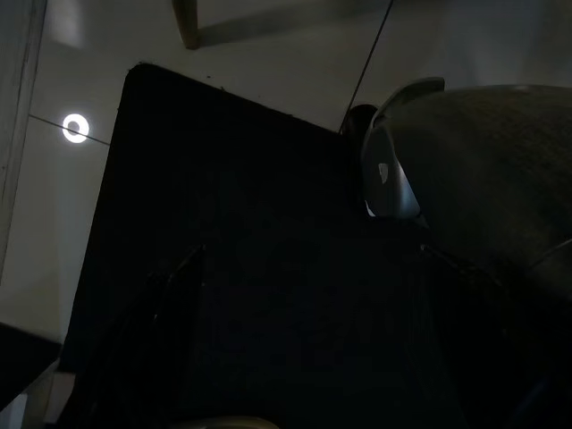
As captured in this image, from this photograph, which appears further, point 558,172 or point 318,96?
point 318,96

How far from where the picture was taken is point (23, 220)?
62.3cm

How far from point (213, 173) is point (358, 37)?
30.9cm

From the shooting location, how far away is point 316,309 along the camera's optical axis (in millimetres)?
621

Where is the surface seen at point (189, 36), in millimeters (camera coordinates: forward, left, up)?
(497, 135, 254)

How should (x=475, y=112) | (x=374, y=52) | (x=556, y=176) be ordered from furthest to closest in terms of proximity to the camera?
(x=374, y=52) > (x=475, y=112) > (x=556, y=176)

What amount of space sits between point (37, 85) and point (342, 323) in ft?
2.091

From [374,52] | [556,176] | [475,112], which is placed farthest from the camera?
[374,52]

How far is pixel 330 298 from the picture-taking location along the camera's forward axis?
2.020ft

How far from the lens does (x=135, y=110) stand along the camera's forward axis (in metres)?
0.562

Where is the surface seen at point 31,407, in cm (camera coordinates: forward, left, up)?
(59.4, 42.5, -31.4)

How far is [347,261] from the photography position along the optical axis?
599 mm

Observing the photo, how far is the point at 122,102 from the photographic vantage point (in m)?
0.563

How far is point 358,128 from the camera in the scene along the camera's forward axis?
1.844 feet

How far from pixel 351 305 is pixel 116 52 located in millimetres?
558

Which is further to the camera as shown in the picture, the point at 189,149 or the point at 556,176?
the point at 189,149

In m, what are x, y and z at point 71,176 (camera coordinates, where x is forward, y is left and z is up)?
(0.600, 0.362, 0.070)

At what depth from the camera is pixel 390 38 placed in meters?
0.544

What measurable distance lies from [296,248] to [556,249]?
0.502 m

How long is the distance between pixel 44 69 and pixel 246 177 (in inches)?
14.30

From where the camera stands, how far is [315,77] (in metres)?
0.558

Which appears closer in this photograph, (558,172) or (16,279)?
(558,172)

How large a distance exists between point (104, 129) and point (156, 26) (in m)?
0.181
